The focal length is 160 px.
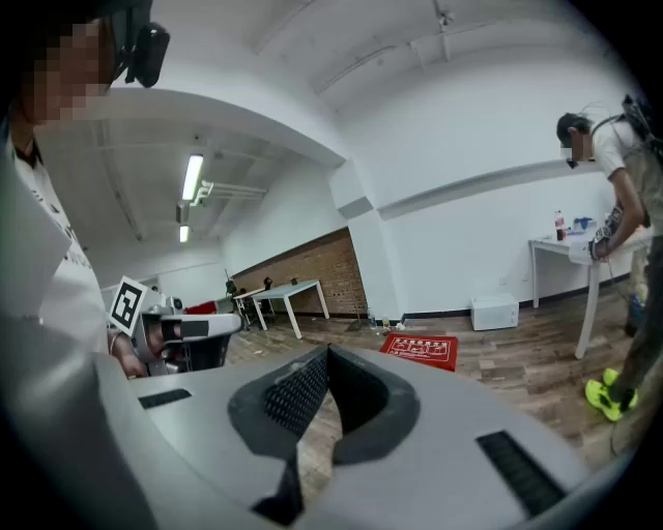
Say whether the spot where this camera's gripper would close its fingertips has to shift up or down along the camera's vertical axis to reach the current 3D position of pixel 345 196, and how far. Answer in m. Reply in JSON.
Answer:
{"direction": "up", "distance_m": 0.897}

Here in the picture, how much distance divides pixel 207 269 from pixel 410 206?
6088 mm

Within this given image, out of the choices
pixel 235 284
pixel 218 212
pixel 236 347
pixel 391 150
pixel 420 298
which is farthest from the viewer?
pixel 235 284

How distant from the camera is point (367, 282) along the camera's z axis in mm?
1975

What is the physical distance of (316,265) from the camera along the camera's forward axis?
106.27 inches

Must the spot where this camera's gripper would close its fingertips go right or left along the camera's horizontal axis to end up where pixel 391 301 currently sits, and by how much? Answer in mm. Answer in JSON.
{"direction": "right", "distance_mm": 751}

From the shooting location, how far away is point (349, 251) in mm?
2266

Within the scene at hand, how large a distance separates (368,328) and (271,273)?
2.55 meters

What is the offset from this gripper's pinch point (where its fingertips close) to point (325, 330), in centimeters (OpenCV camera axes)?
(-5.7, 90.0, 215.7)

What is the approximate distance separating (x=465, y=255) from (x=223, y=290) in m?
6.39

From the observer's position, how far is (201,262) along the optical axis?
4.58 metres

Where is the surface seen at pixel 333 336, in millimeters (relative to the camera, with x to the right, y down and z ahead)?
(41, 938, 2013)

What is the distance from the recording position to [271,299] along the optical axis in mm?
3851

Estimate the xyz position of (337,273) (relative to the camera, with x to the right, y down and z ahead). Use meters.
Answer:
(0.113, 0.101, 2.474)

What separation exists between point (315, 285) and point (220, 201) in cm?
312.4

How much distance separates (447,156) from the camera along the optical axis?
46.11 inches

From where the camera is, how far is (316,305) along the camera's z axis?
2875 mm

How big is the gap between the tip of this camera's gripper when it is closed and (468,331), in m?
1.86

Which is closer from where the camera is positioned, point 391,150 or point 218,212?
point 391,150

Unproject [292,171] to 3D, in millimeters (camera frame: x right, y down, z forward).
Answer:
(-655, -1688, 2462)

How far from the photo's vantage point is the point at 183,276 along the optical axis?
13.377 ft

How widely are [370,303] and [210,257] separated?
563.4 cm

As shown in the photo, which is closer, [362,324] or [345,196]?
[345,196]

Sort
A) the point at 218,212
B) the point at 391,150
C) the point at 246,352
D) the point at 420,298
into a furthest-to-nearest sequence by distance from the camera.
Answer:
the point at 218,212 > the point at 246,352 > the point at 420,298 > the point at 391,150

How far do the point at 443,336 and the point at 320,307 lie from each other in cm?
235.3

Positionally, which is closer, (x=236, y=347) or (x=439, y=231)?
(x=439, y=231)

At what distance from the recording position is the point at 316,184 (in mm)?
2224
